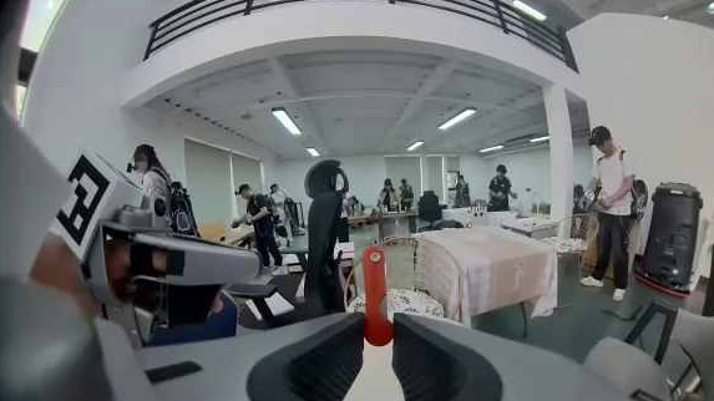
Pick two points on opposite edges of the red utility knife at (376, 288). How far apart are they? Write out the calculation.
Real span ≈ 5.0 cm
Edge pixels: (375, 244), (379, 345)
Apparent span = √((379 − 375)² + (345 − 244)²) = 101 px
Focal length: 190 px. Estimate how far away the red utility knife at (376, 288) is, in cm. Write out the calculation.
Distance from the camera = focal length × real span / apparent span = 190 × 5.0 / 101 = 9.4 cm
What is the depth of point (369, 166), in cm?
485.7
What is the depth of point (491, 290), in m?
0.79
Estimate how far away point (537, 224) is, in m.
1.89
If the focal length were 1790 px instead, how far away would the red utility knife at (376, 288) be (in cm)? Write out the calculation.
Distance from the camera = focal length × real span / apparent span = 1790 × 5.0 / 101 = 88.6 cm
